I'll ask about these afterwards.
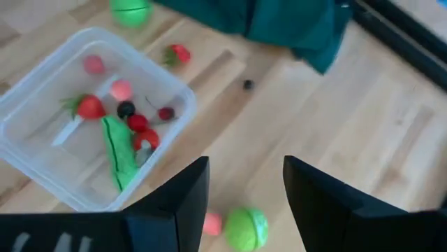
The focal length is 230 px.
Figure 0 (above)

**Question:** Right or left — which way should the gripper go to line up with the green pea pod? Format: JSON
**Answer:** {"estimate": "left"}

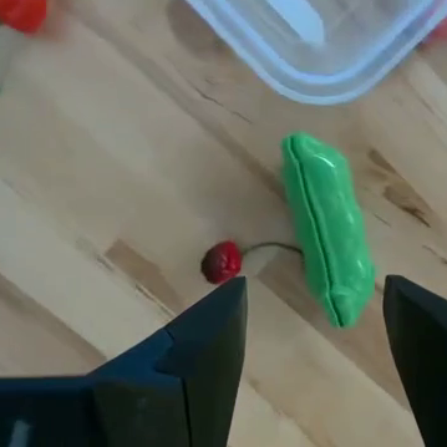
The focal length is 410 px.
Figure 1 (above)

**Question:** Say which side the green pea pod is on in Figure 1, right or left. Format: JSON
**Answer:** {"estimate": "right"}

